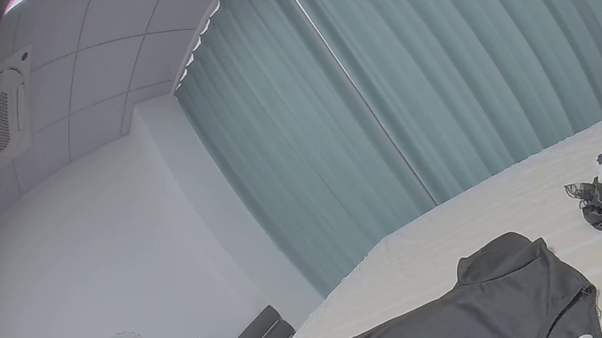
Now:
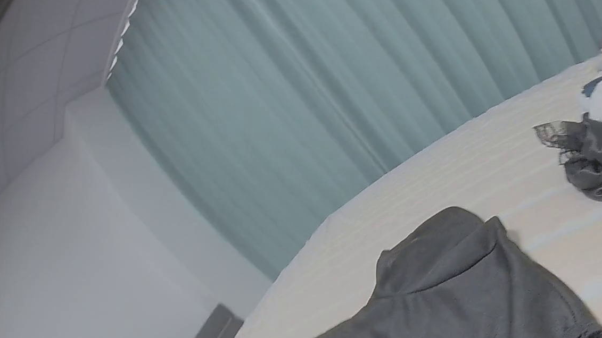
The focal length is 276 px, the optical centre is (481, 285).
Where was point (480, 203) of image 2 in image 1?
[529, 231]
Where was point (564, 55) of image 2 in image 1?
[593, 106]
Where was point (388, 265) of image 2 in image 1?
[467, 266]
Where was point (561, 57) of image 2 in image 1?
[590, 108]
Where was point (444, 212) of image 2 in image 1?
[504, 236]
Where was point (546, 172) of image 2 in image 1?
[571, 213]
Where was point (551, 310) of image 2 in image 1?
[569, 281]
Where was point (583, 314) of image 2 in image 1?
[585, 282]
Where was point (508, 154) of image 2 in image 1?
[547, 198]
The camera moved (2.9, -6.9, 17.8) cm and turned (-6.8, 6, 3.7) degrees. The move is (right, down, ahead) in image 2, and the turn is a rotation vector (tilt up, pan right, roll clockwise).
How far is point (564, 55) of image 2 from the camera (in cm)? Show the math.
In image 1: (593, 106)
Lens distortion: too large to triangulate
Depth ≈ 105.2 cm
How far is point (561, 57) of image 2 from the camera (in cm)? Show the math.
In image 1: (590, 108)
Lens distortion: too large to triangulate
Depth ≈ 106.0 cm
